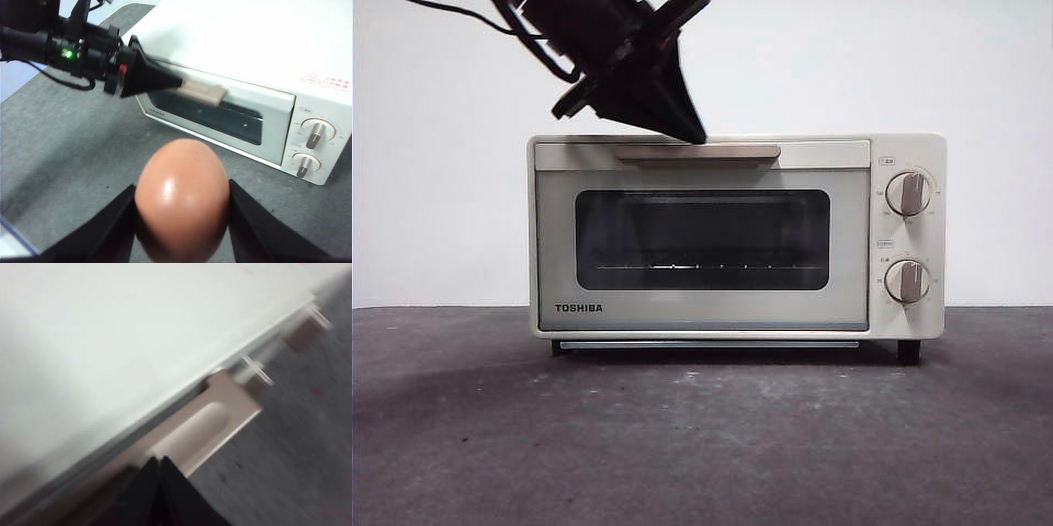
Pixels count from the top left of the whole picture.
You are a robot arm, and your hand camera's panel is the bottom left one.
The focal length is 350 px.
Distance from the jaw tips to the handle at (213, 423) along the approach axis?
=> 2.2 centimeters from the fingertips.
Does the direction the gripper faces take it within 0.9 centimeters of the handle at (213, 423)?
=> no
